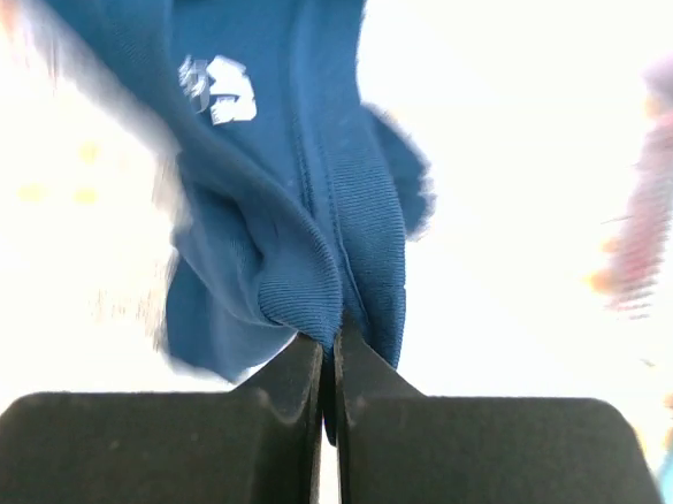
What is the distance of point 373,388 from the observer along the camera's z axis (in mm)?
82

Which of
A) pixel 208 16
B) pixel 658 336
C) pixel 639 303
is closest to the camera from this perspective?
pixel 208 16

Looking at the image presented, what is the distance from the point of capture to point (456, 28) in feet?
1.560

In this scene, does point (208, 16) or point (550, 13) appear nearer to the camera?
point (208, 16)

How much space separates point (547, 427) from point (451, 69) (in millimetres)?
490

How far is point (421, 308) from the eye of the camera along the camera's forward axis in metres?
0.424

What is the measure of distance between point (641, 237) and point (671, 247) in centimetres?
7.4

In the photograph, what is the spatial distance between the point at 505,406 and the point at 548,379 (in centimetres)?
46.4

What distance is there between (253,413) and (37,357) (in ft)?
1.314

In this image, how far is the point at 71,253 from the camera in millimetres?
371

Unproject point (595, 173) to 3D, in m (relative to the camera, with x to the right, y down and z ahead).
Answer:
(0.278, -0.085, 0.483)

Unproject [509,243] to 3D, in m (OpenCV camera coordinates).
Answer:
(0.172, -0.009, 0.451)

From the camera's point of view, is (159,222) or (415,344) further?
(415,344)

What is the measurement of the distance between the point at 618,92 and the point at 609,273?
20.7cm

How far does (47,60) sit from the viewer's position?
0.389 metres

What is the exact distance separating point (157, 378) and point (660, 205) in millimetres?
498

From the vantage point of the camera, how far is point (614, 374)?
45.3 cm

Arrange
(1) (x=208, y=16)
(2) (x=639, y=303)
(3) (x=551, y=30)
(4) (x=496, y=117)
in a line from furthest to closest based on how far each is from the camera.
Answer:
(3) (x=551, y=30) > (4) (x=496, y=117) > (2) (x=639, y=303) > (1) (x=208, y=16)

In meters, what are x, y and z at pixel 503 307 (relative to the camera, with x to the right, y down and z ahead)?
(0.163, 0.054, 0.440)

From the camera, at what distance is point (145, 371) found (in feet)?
1.212

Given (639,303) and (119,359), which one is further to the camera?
(639,303)

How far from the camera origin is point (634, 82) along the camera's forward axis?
51.3 centimetres

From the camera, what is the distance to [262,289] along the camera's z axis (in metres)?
0.126
